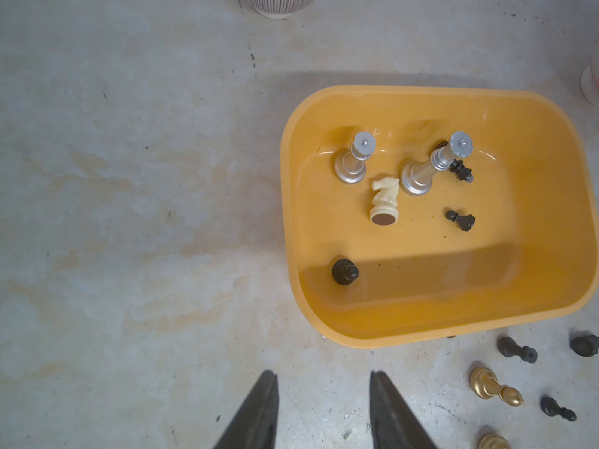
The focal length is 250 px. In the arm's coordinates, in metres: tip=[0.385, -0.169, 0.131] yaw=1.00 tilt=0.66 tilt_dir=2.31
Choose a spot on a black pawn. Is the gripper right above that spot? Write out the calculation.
Black pawn: at (551, 409)
Going straight down, the gripper lands at: (287, 324)
Offset right in the picture ≈ 0.246 m
Offset up in the picture ≈ -0.078 m
Picture right, in the arm's axes = (cos(yaw), sin(yaw)) = (cos(1.00), sin(1.00)) = (0.540, 0.841)
Picture up, in the arm's axes = (-sin(yaw), cos(yaw)) = (-0.841, 0.540)
Move = offset right × picture right + offset up × picture up = 0.246 × (0.540, 0.841) + (-0.078) × (-0.841, 0.540) = (0.198, 0.165) m
Goal = tip + move = (0.385, -0.169) + (0.198, 0.165) = (0.583, -0.004) m
Distance to move = √(0.198² + 0.165²) = 0.258 m
Lined up (within 0.02 m)? 0.258 ≥ 0.02, so no
